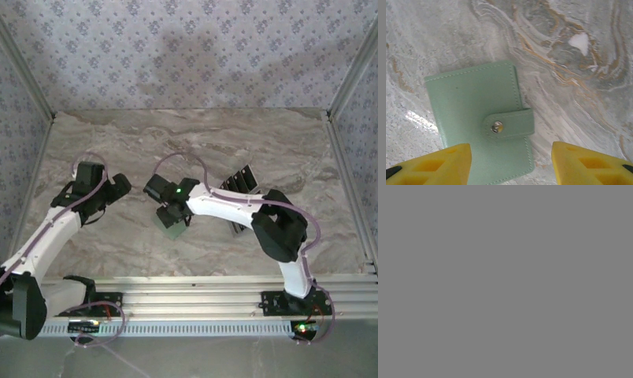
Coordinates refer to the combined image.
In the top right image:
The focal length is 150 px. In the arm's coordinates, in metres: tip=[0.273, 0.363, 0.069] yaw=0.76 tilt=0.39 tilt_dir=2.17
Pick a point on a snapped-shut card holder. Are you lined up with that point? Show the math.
Snapped-shut card holder: at (475, 116)
Spot straight below the gripper: (508, 133)
Offset right in the picture ≈ -0.028 m
Offset up in the picture ≈ 0.014 m
Picture right, in the arm's axes = (cos(yaw), sin(yaw)) = (cos(0.76), sin(0.76)) = (0.725, 0.689)
Picture up, in the arm's axes = (-sin(yaw), cos(yaw)) = (-0.689, 0.725)
Move = offset right · picture right + offset up · picture up = -0.028 · (0.725, 0.689) + 0.014 · (-0.689, 0.725) = (-0.030, -0.009) m
New position = tip + move = (0.273, 0.363) + (-0.030, -0.009) = (0.243, 0.354) m
Length of the move = √((-0.030)² + (-0.009)²) = 0.031 m
Lined up (within 0.02 m)? 0.031 ≥ 0.02, so no
